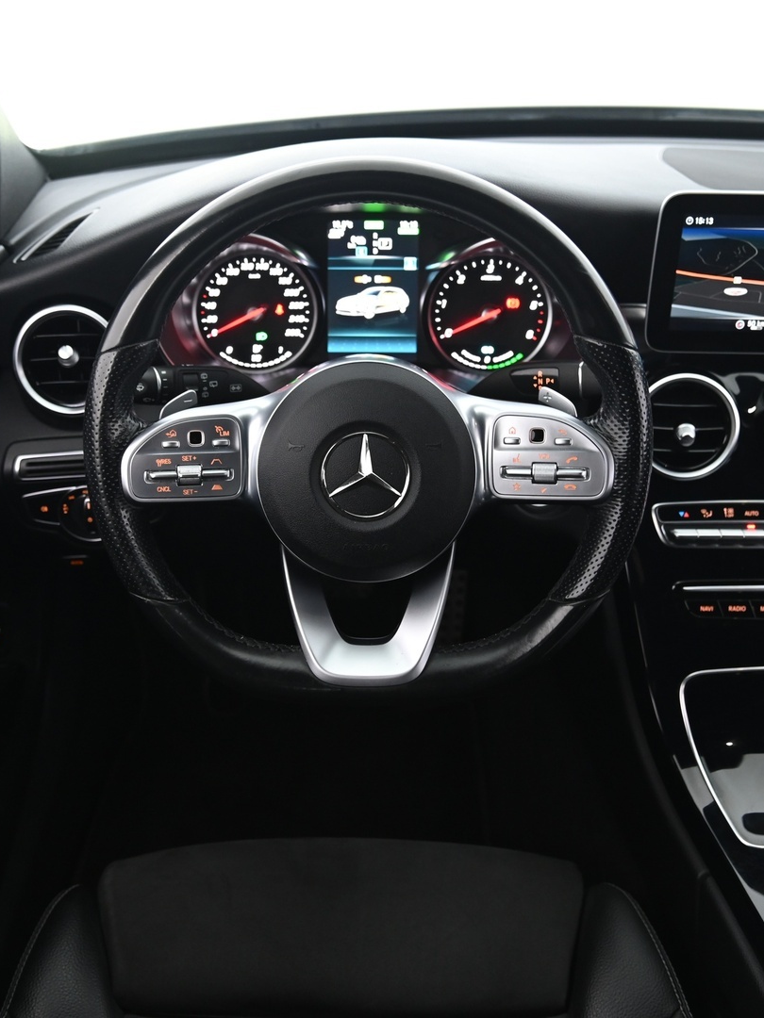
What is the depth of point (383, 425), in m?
0.657
